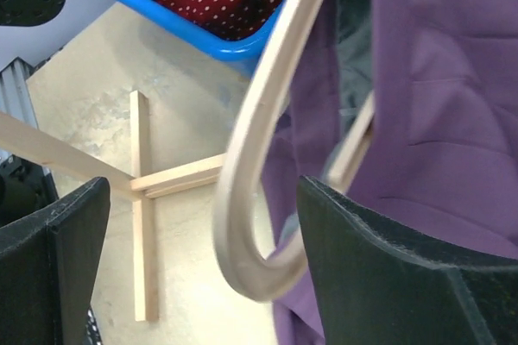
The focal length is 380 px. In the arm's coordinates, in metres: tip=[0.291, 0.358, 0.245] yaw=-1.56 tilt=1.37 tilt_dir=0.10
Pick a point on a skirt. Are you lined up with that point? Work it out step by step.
Skirt: pixel (472, 103)
Going straight down, the gripper lands at: (312, 263)
Gap right in the image ≈ 0.139 m
Gap up in the image ≈ 0.089 m
Image right, in the arm's axes = (cos(yaw), sin(yaw)) = (cos(-1.56), sin(-1.56)) = (0.011, -1.000)
Image up, in the arm's axes = (-sin(yaw), cos(yaw)) = (1.000, 0.011)
Move = gap right * image right + gap up * image up = 0.139 * (0.011, -1.000) + 0.089 * (1.000, 0.011) = (0.091, -0.138) m
New position = tip + move = (0.291, 0.358) + (0.091, -0.138) = (0.382, 0.220) m
Length of the move = sqrt(0.091^2 + (-0.138)^2) = 0.165 m
Lined up (within 0.02 m)? 0.165 >= 0.02, so no
